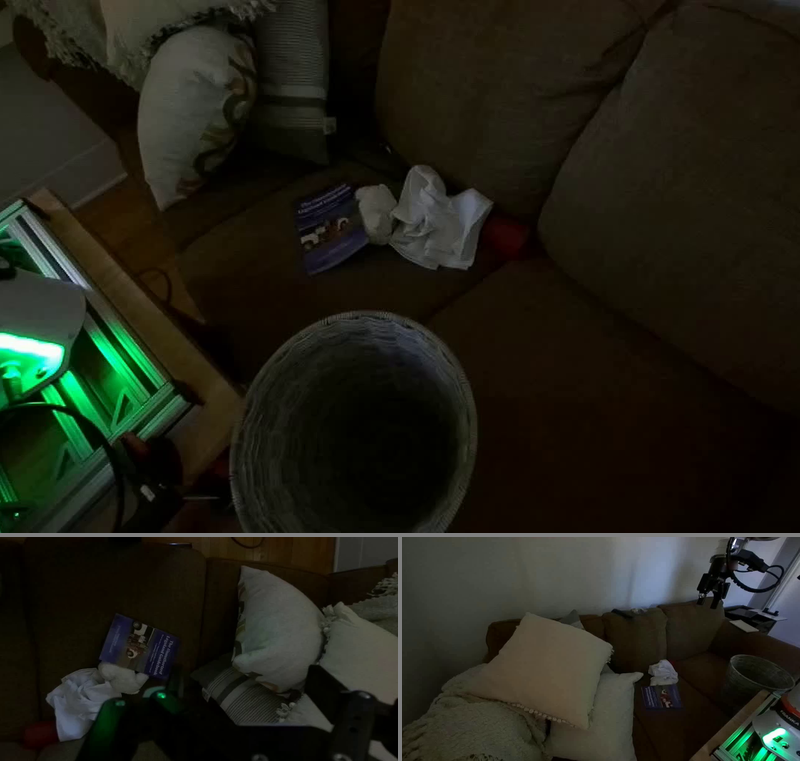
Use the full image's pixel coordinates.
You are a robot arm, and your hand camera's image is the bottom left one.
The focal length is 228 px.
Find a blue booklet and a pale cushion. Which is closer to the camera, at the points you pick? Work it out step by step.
Blue booklet: at (139, 646), depth ≈ 74.7 cm
Pale cushion: at (280, 636), depth ≈ 60.9 cm
Depths: 60.9 < 74.7
Closer to the camera: pale cushion
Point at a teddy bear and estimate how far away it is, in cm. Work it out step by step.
Position in the image: (122, 678)
Edges: (99, 672), (141, 686)
Span in pixels = √((141 − 99)² + (686 − 672)²) = 44 px
Actual span ≈ 13.3 cm
Depth = focal length × actual span / span in pixels = 228 × 13.3 / 44 = 68.9 cm
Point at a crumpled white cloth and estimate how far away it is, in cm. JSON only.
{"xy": [82, 702], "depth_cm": 68.7}
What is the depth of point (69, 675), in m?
0.72
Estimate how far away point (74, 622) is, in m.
0.70
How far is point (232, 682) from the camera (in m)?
0.76
